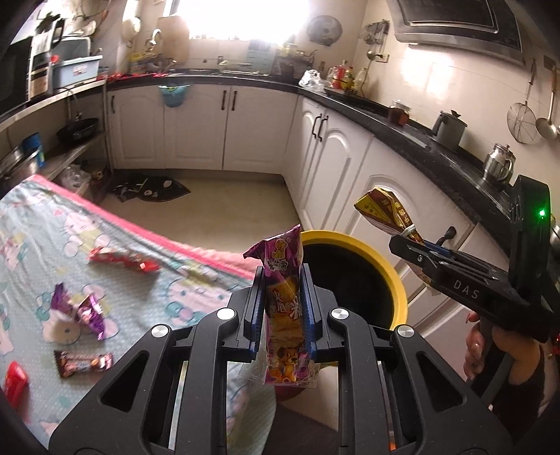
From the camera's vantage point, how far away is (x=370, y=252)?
0.424 meters

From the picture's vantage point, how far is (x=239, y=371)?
17.3 centimetres

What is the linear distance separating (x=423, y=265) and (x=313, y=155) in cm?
91.6

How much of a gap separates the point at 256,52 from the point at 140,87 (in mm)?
948

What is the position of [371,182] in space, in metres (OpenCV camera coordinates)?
(0.262, -0.116, 0.572)

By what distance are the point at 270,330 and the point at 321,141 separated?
927 mm

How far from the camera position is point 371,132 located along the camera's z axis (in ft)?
1.811

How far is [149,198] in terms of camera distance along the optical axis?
118.8 centimetres

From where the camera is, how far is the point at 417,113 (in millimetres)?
916

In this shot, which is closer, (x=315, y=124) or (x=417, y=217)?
(x=417, y=217)

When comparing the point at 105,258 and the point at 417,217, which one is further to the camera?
the point at 417,217

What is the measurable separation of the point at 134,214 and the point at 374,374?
1.349 m

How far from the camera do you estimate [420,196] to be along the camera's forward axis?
39.5 cm

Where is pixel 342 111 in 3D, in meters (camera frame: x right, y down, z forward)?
(0.217, -0.386, 0.657)

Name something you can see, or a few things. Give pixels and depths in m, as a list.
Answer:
- purple snack wrapper [284, 308]: 0.102 m
- printed tablecloth [147, 252]: 0.253 m
- bin [395, 280]: 0.372 m

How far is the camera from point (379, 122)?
18.65 inches

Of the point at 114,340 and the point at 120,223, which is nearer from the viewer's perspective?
the point at 114,340

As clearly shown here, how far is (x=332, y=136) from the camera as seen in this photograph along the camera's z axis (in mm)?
810
